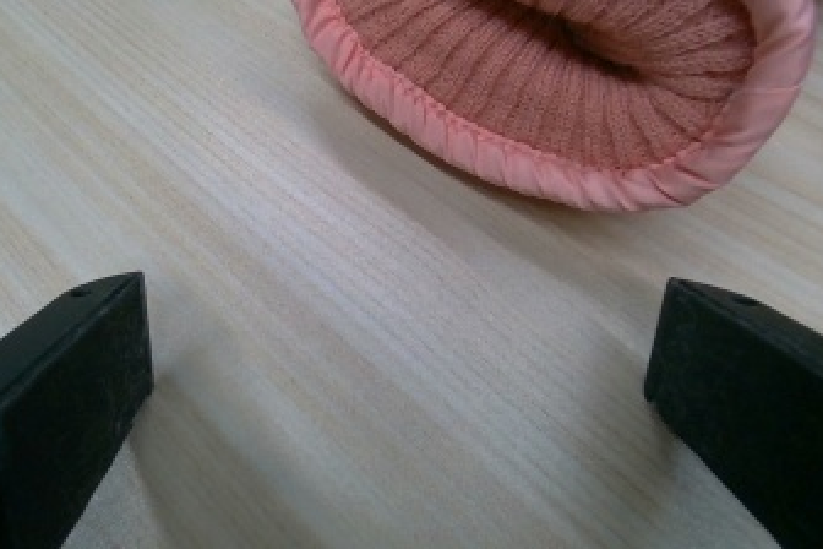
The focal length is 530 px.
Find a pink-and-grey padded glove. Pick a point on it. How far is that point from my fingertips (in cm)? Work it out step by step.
Where the fingertips would meet: at (386, 295), depth ≈ 11.2 cm
Pink-and-grey padded glove: at (591, 77), depth ≈ 9.7 cm
Ahead = object depth - fingertip depth = 9.7 - 11.2 = -1.5 cm
Right of the fingertips ≈ 3.6 cm
Down from the fingertips ≈ -4.1 cm
Distance = sqrt(ahead^2 + right^2 + down^2) = sqrt((-1.5)^2 + 3.6^2 + (-4.1)^2) = 5.7 cm
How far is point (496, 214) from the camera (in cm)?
11.5
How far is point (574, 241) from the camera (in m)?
0.11
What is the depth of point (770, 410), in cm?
6.4
